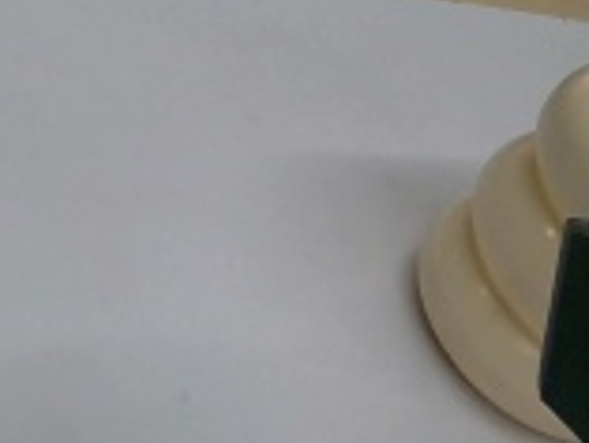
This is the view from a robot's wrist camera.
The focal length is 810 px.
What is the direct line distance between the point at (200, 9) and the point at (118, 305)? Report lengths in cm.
17.6
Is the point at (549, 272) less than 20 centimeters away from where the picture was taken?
No
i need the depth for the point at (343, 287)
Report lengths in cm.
29.2
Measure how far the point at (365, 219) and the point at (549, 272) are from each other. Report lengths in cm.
8.7
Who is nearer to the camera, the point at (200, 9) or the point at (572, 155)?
point at (572, 155)
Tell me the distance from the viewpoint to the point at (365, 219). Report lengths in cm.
32.5
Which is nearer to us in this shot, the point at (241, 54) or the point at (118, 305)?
point at (118, 305)
